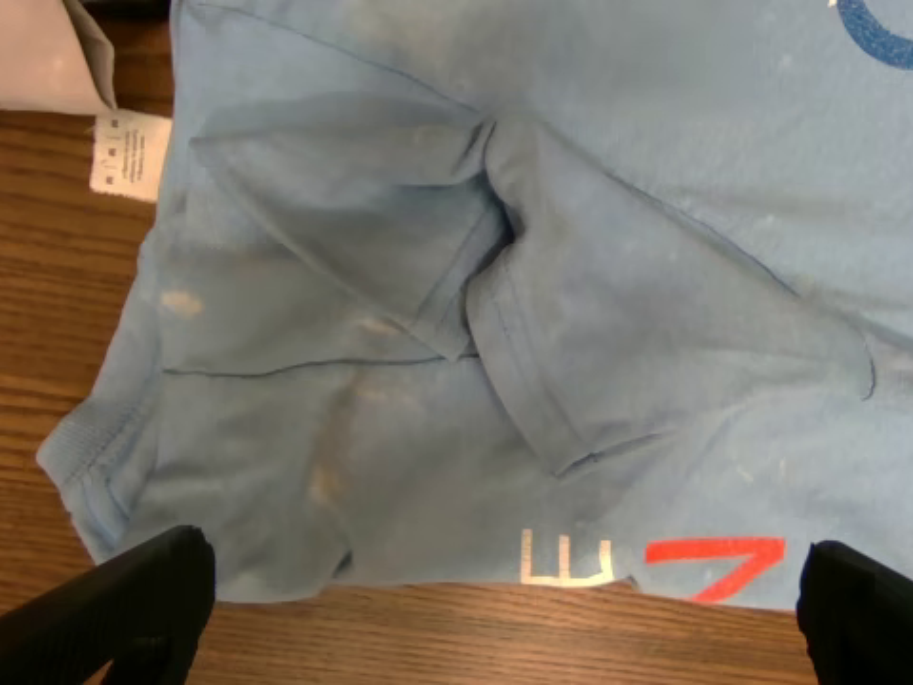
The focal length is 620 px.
Tell me how wide the small white tag is. (in m) Answer: about 0.022 m
distance from camera to the small white tag in m? Answer: about 0.193 m
